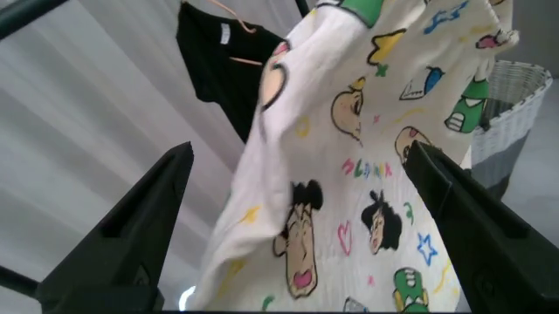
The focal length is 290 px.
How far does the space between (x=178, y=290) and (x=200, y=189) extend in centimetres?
45.8

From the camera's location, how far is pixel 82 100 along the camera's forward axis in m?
0.770

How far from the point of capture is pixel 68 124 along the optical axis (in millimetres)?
768

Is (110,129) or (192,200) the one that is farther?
(192,200)

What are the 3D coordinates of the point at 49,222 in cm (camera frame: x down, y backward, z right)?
(19.1, -81.4, -66.2)

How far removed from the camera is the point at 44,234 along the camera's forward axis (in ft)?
2.664

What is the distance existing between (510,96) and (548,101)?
0.482 metres

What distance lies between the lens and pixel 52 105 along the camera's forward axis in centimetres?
73.1

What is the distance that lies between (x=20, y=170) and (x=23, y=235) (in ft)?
0.632

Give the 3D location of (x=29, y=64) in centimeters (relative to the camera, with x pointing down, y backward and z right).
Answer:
(-22.1, -66.7, -59.0)

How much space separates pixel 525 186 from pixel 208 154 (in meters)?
1.153

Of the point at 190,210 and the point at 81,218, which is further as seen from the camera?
the point at 190,210

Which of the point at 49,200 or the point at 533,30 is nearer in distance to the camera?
the point at 49,200

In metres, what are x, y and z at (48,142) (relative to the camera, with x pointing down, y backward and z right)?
(-0.040, -0.752, -0.613)

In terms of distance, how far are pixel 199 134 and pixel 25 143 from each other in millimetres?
501

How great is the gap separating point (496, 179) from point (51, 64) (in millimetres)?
1271

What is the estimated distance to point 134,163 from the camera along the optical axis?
924mm

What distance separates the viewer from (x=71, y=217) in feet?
2.788

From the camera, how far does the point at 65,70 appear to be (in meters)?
0.715

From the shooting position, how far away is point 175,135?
1001mm

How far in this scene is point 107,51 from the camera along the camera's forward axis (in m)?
0.766
